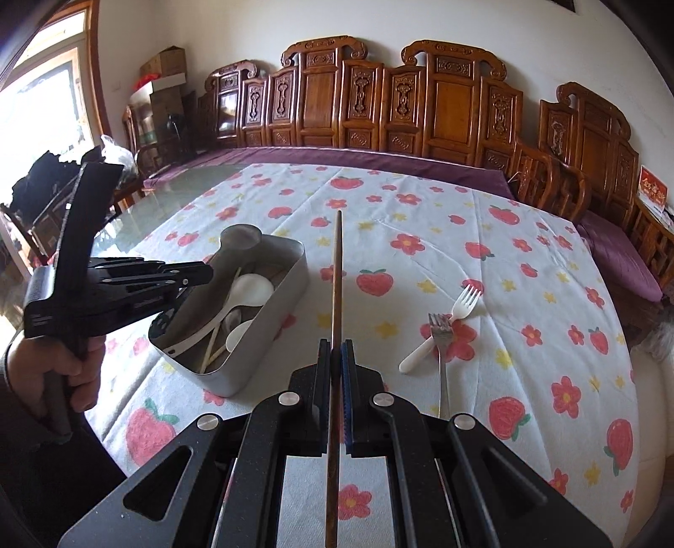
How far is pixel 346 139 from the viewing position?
48.26 inches

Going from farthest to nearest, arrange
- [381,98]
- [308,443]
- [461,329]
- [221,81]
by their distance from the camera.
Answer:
[221,81]
[381,98]
[461,329]
[308,443]

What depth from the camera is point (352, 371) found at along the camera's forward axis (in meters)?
0.10

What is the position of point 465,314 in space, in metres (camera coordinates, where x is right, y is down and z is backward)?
(0.162, 0.037, -0.296)

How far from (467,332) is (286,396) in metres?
0.27

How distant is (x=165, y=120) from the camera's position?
131.5cm

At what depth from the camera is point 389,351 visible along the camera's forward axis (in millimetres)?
272

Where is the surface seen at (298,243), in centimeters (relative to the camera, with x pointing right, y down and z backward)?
(-4.9, -5.3, -33.0)

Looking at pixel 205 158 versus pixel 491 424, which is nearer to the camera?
pixel 491 424

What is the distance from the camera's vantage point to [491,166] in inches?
38.79

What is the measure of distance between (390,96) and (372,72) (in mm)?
173

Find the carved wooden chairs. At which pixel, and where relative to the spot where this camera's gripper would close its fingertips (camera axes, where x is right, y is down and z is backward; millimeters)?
(379, 101), offset (219, -950, -921)

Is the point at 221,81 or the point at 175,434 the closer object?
the point at 175,434

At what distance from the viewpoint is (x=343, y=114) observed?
1.16 metres

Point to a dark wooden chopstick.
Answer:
(337, 274)

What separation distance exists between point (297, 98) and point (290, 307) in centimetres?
141.2

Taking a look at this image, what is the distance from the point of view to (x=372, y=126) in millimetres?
1133

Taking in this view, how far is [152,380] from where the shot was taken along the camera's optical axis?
0.804 ft

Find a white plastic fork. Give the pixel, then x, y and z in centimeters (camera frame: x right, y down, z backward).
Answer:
(463, 306), at (16.3, 2.8, -30.2)

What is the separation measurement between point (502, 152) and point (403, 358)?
3.933 feet
